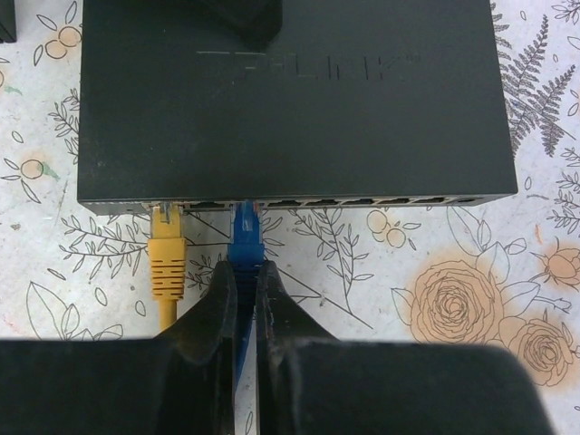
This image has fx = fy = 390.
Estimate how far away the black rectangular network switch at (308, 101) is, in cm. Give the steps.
Actual size ≈ 15.6 cm
Endpoints: (81, 107), (502, 97)
Size in pixels = √((502 - 81)² + (107 - 97)²) = 421 px
Depth = focal length × actual size / size in pixels = 390 × 15.6 / 421 = 14.5 cm
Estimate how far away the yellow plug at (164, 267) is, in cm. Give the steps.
Actual size ≈ 1.2 cm
Endpoints: (150, 267), (185, 267)
Size in pixels = 185 - 150 = 35 px
Depth = focal length × actual size / size in pixels = 390 × 1.2 / 35 = 13.4 cm
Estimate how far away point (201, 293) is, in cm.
15.2
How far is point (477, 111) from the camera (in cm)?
14.8
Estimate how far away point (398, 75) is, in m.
0.147
